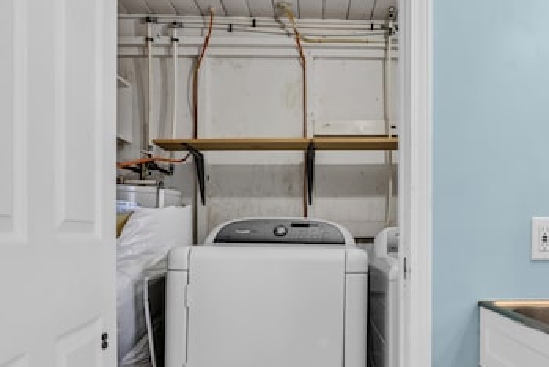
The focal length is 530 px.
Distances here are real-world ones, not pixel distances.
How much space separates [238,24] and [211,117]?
56 cm

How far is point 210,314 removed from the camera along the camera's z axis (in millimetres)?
1836

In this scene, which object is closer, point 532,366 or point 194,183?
point 532,366

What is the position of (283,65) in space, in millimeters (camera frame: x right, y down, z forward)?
(64, -690, 3170)

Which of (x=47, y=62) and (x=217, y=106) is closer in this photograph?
(x=47, y=62)

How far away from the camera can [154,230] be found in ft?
7.85

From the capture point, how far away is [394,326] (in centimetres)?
176

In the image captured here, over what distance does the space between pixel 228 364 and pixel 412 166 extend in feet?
3.26

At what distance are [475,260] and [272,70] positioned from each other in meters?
2.15

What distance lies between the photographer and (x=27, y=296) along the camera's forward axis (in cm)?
86

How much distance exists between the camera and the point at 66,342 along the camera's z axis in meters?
1.01

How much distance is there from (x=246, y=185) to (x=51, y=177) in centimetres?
217

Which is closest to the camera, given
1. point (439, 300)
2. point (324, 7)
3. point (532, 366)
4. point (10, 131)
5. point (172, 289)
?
point (10, 131)

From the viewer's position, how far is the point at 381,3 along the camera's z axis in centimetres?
293

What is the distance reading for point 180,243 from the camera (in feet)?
8.97

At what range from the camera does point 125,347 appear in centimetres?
219

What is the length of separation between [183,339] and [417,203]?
102 centimetres

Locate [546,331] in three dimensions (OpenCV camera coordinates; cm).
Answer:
(52, 28, 94)

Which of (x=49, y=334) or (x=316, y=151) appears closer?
(x=49, y=334)

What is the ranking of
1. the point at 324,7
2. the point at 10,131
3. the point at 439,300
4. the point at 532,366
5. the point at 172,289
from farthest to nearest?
the point at 324,7 > the point at 172,289 > the point at 439,300 > the point at 532,366 > the point at 10,131

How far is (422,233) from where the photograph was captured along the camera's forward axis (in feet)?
4.16

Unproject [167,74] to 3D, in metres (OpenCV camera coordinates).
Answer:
(-0.62, -0.63, 3.23)

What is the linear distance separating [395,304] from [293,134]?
1.57m
